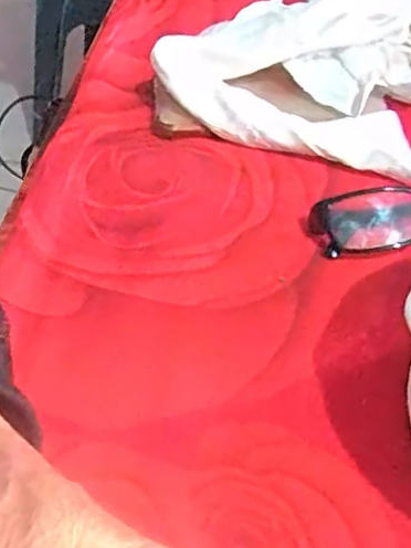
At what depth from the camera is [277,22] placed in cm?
46.3

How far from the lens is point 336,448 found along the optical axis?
11.96 inches

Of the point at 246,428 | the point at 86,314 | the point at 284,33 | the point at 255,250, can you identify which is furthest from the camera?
the point at 284,33

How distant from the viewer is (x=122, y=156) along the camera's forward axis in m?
0.424

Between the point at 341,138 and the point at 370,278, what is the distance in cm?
11.4

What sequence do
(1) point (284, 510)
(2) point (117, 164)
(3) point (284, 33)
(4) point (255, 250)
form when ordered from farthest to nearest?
(3) point (284, 33)
(2) point (117, 164)
(4) point (255, 250)
(1) point (284, 510)

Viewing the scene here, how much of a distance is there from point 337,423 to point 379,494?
0.037m

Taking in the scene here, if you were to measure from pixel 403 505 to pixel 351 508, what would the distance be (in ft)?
0.071

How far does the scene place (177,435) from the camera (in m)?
0.304

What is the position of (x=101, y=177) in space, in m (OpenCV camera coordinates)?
(-0.065, -0.061, 0.408)

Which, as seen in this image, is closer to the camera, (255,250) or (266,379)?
(266,379)

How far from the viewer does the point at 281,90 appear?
46.7cm

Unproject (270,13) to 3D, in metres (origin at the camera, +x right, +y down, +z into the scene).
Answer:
(0.047, -0.189, 0.472)

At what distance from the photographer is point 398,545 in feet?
0.891

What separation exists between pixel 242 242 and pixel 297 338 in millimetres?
68

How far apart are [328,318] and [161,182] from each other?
0.136 m

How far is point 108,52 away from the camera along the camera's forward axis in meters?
0.505

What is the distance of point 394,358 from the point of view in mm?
334

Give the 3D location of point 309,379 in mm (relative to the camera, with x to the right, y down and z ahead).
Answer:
(51, 51, 328)

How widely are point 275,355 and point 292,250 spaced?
70 millimetres

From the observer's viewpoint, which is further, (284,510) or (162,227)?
(162,227)

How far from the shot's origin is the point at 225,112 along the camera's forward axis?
44.4 cm

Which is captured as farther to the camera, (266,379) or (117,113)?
(117,113)
